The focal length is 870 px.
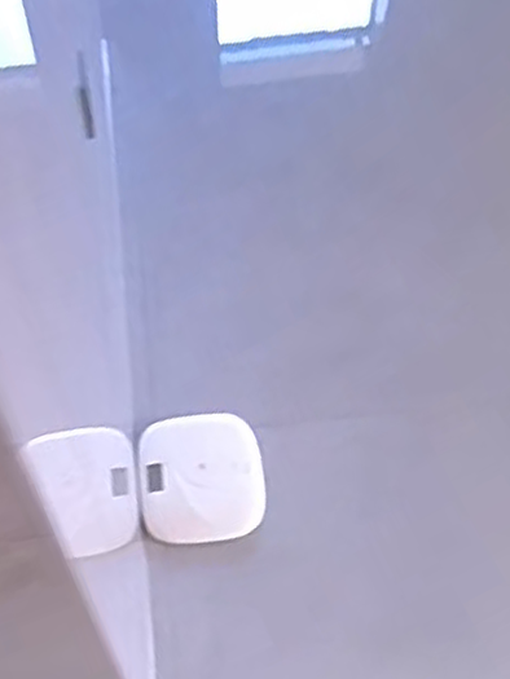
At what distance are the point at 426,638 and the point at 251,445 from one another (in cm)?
41.8

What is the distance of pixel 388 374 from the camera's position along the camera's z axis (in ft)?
6.377

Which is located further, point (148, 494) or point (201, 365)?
point (201, 365)

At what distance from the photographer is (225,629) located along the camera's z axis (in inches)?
51.88

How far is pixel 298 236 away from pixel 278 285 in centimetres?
11.6

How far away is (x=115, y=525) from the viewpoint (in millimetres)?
1385

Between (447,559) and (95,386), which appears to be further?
(95,386)

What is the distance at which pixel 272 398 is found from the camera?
6.252 ft

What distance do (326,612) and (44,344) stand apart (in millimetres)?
893

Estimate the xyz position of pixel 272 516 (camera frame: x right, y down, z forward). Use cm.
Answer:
(2.9, 29.1, 140.4)

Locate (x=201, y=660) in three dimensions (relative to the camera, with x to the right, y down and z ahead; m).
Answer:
(-0.082, 0.496, 1.291)

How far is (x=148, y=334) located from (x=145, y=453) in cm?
48.9

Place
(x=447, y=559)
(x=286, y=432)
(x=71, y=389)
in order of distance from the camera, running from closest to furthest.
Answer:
(x=447, y=559) < (x=286, y=432) < (x=71, y=389)

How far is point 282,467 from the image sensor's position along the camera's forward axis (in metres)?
1.454

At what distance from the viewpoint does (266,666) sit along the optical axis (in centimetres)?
128.6

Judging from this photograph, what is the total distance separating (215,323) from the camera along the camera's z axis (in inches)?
75.12

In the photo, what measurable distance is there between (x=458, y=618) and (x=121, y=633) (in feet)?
1.713

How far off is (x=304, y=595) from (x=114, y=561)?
0.309 m

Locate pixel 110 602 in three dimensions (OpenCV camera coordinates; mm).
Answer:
(-227, 413, 1318)

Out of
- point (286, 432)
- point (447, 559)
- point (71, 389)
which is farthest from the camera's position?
point (71, 389)

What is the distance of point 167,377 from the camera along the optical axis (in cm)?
189.9

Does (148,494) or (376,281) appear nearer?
(148,494)

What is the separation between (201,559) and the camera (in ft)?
4.494
